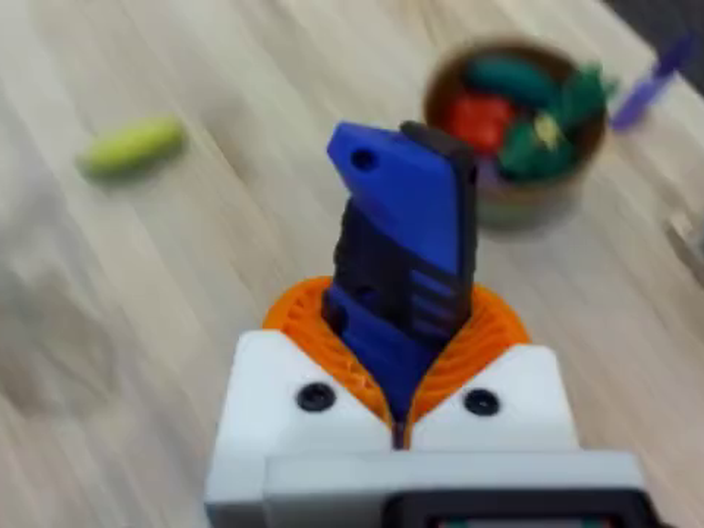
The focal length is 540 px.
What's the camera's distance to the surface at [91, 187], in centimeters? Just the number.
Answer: 49.8
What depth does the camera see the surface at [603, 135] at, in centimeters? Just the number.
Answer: 38.2
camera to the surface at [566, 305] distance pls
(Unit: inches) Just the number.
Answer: 17.3
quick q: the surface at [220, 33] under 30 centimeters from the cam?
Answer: No
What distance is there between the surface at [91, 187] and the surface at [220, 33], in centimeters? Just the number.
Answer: 20.4
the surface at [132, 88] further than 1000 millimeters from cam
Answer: No
